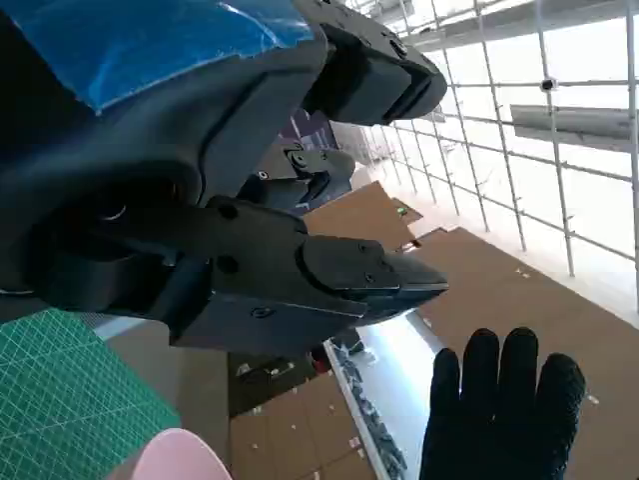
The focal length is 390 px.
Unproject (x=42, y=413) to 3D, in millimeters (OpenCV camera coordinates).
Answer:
(-223, 138, 313)

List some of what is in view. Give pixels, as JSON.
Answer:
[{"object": "pink bowl", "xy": [180, 458]}]

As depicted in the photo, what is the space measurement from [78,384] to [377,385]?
91.52 inches

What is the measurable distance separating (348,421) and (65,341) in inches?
77.10

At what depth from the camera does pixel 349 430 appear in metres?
2.039

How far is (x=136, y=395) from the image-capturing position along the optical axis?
0.461m

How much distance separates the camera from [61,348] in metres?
0.373

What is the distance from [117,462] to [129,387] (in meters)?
0.099

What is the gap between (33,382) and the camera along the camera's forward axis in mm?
321

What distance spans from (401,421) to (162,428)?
6.552 ft

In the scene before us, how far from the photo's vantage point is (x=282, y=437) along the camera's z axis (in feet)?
7.032

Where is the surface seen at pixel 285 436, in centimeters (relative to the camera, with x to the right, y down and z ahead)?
(-18.2, 106.5, 214.2)

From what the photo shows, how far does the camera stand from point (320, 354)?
2.744m

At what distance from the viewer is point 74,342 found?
398 mm

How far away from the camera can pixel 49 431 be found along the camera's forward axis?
313 millimetres
